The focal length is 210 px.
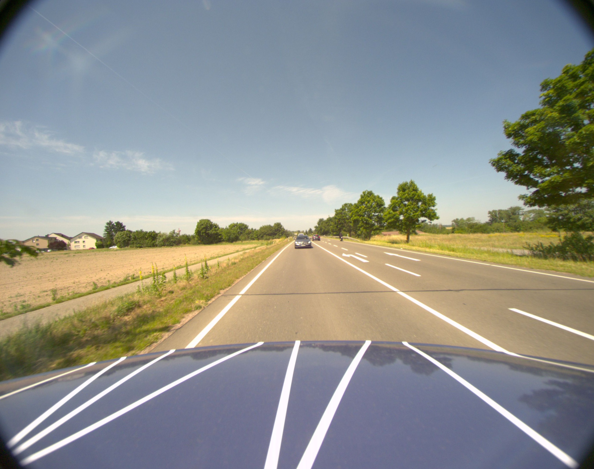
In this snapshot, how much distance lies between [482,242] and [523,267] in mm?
22494

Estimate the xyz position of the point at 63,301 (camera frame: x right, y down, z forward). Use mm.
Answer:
(-12214, 3350, 10855)

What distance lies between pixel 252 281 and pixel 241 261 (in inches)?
294

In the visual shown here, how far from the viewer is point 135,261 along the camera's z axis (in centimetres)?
2943

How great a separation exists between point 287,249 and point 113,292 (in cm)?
1473

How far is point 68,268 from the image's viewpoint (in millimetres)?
24292

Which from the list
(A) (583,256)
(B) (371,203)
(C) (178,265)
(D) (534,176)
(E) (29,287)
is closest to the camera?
(A) (583,256)

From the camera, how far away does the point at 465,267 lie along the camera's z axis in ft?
29.8

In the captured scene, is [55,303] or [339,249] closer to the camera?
[55,303]

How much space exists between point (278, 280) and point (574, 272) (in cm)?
1053

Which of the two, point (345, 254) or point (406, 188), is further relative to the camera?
point (406, 188)

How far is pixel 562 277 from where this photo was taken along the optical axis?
22.8 ft

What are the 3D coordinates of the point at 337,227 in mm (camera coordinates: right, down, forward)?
(12892, -3084, 68504)

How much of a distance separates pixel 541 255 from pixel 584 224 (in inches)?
3445

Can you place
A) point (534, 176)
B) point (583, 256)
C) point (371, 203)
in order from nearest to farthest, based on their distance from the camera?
point (583, 256) < point (534, 176) < point (371, 203)

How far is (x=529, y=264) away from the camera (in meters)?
9.07

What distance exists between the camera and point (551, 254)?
9.67 meters

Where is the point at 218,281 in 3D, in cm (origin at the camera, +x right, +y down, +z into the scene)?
(-315, 177, 828)

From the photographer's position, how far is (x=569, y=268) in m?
7.95

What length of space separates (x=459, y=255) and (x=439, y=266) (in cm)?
541

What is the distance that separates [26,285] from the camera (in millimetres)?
15378

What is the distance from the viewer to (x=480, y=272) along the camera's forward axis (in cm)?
798

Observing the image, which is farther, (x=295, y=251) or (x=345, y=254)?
(x=295, y=251)
